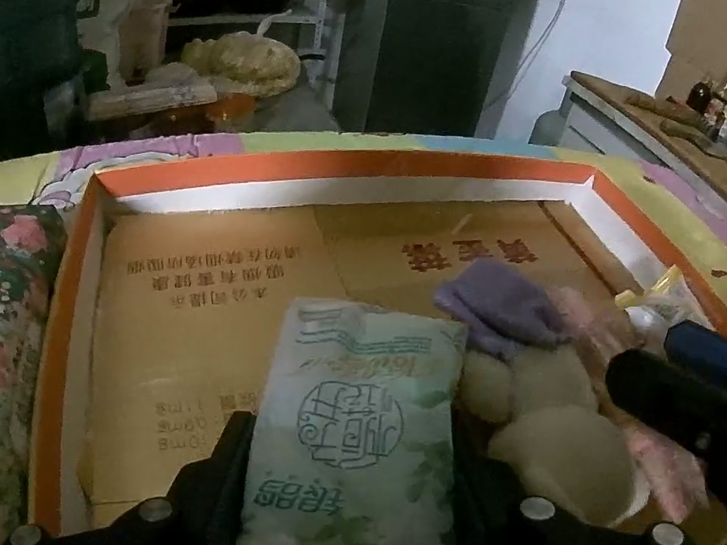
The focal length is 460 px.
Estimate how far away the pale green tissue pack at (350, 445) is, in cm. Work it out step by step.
Real size ≈ 4.6 cm
Edges: (251, 445), (452, 445)
Apparent size = 452 − 251 = 201 px
Depth = focal length × real size ÷ apparent size = 460 × 4.6 ÷ 201 = 10.5 cm
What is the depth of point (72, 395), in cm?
12.2
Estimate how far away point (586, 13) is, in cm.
136.1
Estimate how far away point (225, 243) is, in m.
0.20
